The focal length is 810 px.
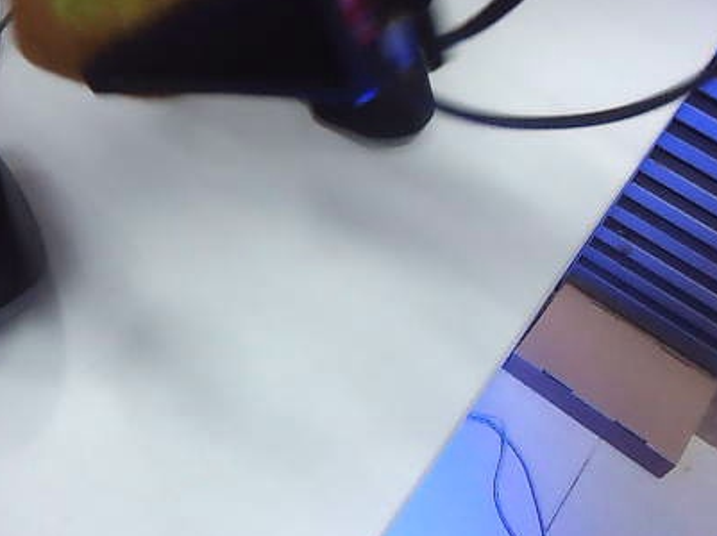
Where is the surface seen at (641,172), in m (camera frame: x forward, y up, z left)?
(1.114, 0.130, -0.382)

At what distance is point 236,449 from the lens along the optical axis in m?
0.309

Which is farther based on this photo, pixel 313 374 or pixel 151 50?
pixel 313 374

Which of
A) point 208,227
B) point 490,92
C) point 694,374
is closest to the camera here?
point 208,227

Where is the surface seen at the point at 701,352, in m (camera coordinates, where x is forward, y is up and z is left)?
(1.257, -0.130, -0.524)

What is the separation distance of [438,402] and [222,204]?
135 mm

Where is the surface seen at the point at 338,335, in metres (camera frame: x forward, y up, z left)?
(0.346, -0.029, 0.008)

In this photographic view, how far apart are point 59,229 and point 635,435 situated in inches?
39.30

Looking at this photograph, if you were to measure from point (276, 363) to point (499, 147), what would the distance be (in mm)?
177

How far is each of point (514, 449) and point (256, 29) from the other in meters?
1.014

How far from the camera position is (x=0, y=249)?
0.968ft

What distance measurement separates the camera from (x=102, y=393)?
0.313m

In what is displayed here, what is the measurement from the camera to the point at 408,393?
33.6cm

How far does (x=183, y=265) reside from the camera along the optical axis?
1.156 ft

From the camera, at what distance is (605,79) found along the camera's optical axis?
0.474 meters

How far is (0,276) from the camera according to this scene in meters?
0.288

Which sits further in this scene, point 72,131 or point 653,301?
point 653,301

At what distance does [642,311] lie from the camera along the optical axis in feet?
4.177

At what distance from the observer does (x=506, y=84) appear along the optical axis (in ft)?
1.501

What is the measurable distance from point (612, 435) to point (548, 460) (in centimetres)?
10.8

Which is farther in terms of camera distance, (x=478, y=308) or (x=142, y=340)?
(x=478, y=308)

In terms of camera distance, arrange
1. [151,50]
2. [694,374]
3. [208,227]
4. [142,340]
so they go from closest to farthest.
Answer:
[151,50], [142,340], [208,227], [694,374]
